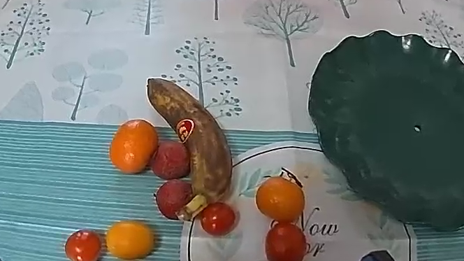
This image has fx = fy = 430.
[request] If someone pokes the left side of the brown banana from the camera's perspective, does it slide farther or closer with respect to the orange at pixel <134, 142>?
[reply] farther
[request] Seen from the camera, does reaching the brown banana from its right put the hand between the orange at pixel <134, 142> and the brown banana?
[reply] no
